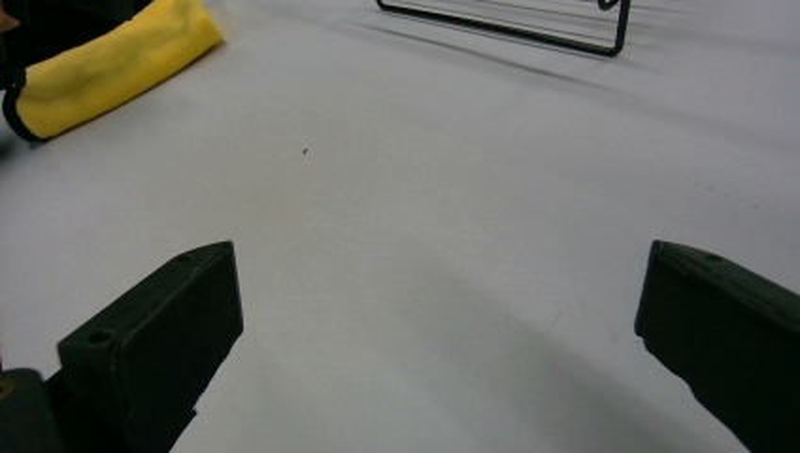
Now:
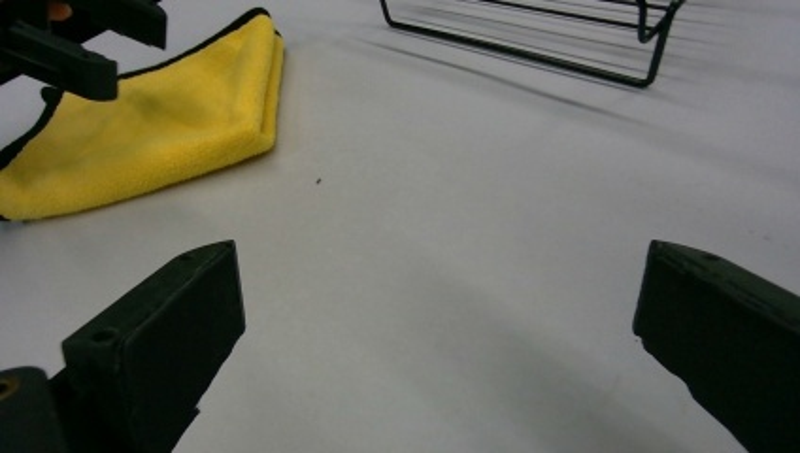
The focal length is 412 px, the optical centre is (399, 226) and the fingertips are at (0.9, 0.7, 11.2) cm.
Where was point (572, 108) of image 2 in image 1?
[544, 78]
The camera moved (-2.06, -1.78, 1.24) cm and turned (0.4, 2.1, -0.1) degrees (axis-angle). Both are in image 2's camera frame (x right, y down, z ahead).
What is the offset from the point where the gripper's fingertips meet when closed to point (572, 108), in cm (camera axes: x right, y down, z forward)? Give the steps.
Match in image 1: (544, 78)
Lens distortion: small
With the camera's turn undone = (544, 78) rotated by (-0.4, -2.1, 0.1) degrees = (527, 83)
Disparity in x = 527 - 572 = -45 px
Pixels from centre = 527 - 399 = 128 px
Depth = (focal length × move right - pixels from centre × move ahead) / disparity = (412 × (-2.06) - 128 × 1.24) / (-45) = (-848.72 - 158.72) / (-45) = -1007.44 / (-45) = 22.4 cm
Right of the camera = (x - centre x) × depth / focal length = (572 - 399) × 22.4 / 412 = 9.4 cm
Down from the camera = (y - centre y) × depth / focal length = (108 - 226) × 22.4 / 412 = -6.4 cm
Offset = (right, down, depth) - fingertips = (9.4, -6.4, 22.4) - (0.9, 0.7, 11.2) = (8.5, -7.1, 11.2) cm
Between the fingers? no
